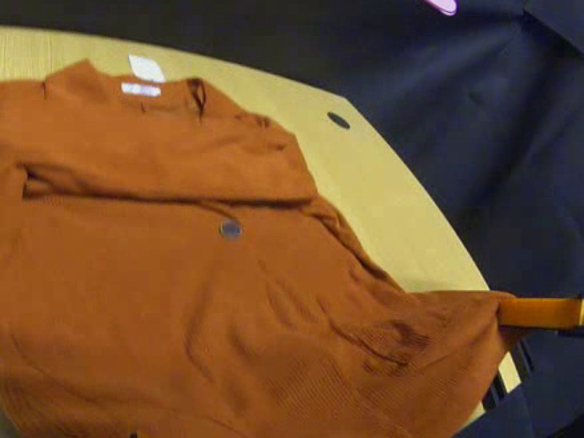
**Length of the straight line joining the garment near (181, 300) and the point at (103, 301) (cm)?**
Looks like 5.9 centimeters.

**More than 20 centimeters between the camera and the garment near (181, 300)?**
yes

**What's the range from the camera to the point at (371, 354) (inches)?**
Depth: 13.7 inches.

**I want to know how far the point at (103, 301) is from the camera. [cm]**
That's 25.3 centimeters.

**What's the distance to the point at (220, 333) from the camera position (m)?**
Somewhere near 0.285 meters.

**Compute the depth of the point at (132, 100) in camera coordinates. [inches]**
It's roughly 17.9 inches from the lens.

